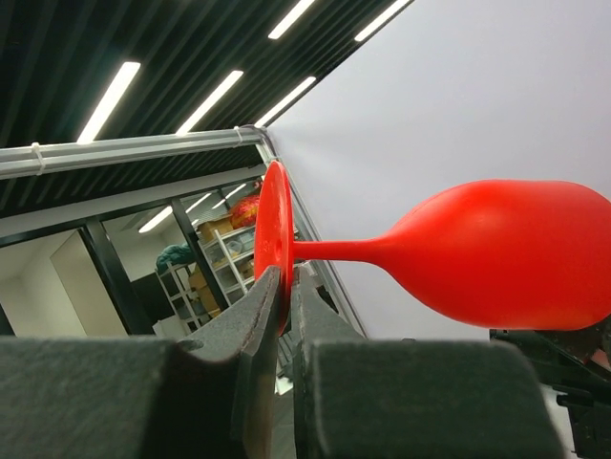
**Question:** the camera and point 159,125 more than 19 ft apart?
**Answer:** No.

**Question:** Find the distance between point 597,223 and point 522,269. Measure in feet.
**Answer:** 0.1 ft.

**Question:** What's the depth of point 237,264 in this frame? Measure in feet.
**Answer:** 14.4 ft.

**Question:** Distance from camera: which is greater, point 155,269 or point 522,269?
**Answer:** Point 155,269.

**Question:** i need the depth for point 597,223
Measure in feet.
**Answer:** 0.5 ft.

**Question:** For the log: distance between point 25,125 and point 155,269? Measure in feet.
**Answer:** 7.9 ft.

